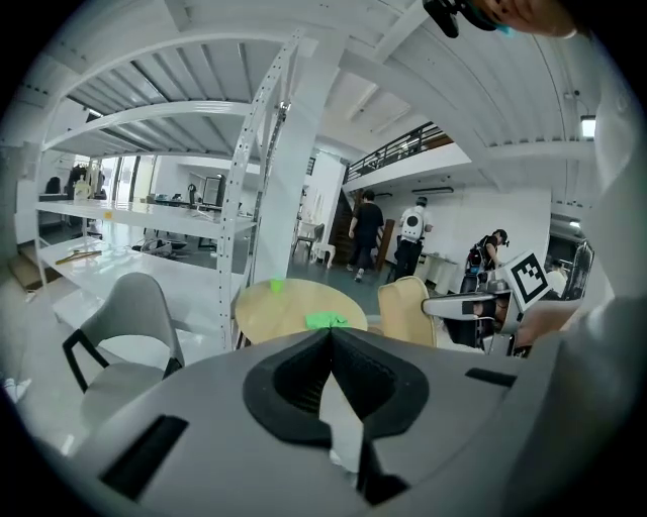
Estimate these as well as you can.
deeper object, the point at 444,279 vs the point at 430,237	the point at 430,237
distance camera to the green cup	0.75 meters
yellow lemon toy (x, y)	can't see any yellow lemon toy
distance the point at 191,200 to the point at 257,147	2.98 meters
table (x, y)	279,313
